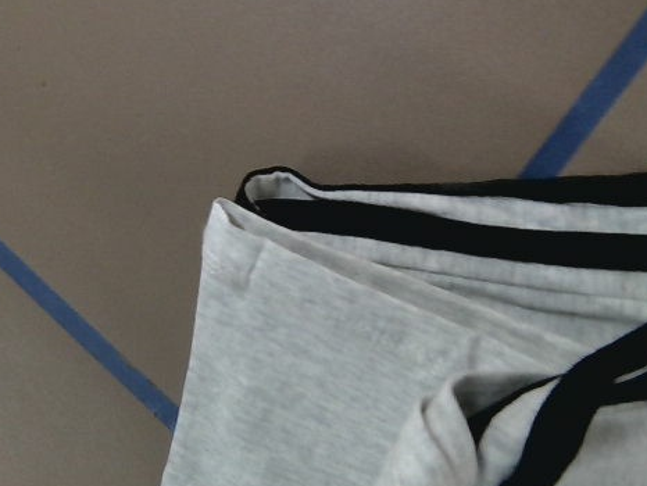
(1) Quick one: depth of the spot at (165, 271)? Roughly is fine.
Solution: 0.26 m
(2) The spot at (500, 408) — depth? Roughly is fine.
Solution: 0.19 m
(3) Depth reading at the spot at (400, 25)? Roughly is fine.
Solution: 0.22 m
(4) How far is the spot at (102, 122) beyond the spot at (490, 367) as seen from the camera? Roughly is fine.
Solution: 0.06 m
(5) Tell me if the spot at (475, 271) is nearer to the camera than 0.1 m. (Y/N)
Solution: N
